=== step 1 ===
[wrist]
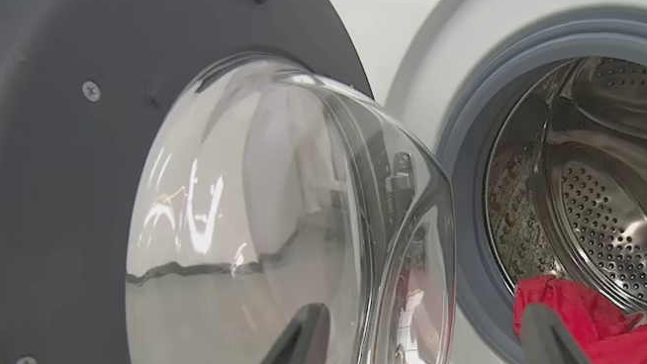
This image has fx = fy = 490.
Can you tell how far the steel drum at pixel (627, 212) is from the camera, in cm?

Roughly 67.5cm.

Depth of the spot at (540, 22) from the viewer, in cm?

Roughly 39.1cm.

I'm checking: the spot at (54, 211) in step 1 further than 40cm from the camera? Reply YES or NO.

NO.

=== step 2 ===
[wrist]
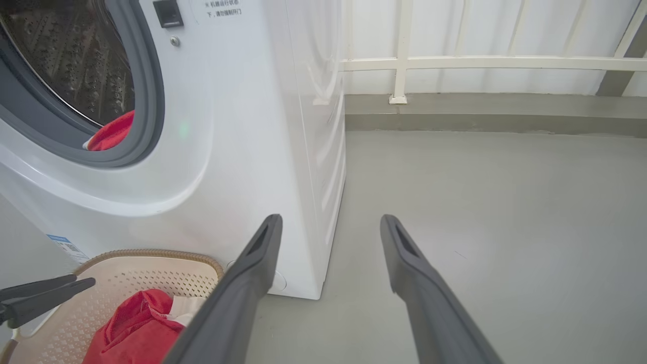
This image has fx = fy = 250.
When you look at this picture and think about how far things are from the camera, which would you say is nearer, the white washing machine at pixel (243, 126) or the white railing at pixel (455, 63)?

The white washing machine.

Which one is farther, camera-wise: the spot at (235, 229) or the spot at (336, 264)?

The spot at (336, 264).

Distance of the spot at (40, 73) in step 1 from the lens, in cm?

Roughly 19.2cm.

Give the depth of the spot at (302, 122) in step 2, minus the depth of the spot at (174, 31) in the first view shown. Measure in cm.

5.8cm.

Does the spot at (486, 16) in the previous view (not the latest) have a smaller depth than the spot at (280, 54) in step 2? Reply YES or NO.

NO.

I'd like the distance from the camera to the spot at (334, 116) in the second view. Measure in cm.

Roughly 51.9cm.

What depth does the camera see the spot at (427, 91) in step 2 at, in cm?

Roughly 112.0cm.

